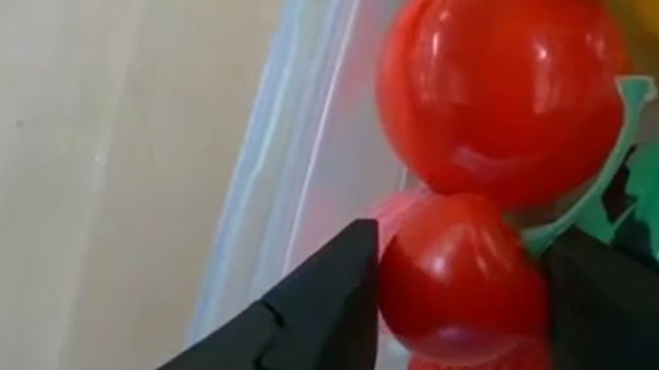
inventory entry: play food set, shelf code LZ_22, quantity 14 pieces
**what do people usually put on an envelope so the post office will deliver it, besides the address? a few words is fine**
a postage stamp

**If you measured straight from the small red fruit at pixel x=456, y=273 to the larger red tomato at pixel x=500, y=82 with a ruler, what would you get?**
0.039 metres

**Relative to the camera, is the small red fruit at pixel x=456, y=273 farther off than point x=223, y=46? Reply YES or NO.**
NO

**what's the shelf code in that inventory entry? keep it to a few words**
LZ_22

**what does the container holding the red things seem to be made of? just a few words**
see-through plastic

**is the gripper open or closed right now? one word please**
closed

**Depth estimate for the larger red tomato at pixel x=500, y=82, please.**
0.113 metres

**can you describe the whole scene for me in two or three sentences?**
a dark gripper is reaching into a see-through container with shiny red round things in it, one big and one smaller. there's also something green with a curved stem-like piece on the right and a bit of yellow in the top corner. the container sits on a pale beige surface.

